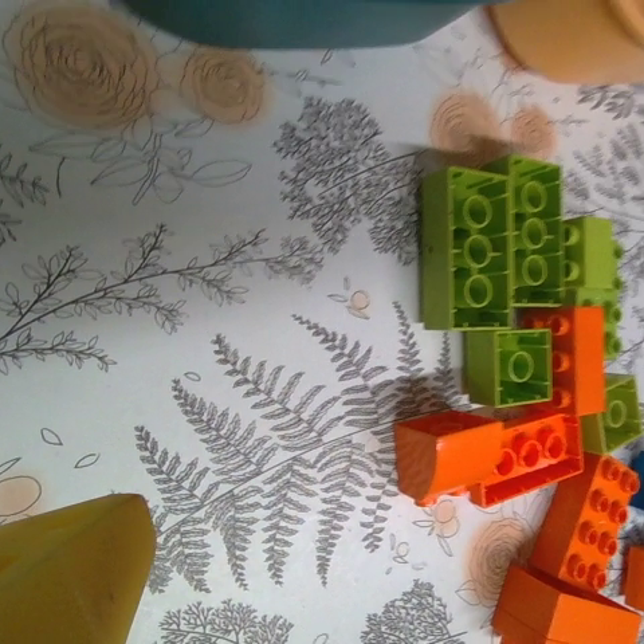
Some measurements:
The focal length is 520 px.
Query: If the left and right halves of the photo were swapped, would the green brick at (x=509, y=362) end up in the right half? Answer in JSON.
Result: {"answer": "no"}
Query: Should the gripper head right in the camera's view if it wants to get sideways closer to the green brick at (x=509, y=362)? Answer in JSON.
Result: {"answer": "yes"}
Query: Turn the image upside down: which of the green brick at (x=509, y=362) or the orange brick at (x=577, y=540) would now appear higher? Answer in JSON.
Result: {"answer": "the orange brick"}
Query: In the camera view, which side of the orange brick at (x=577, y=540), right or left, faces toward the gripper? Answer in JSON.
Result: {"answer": "left"}
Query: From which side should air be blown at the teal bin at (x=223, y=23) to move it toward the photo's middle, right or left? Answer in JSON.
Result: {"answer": "left"}
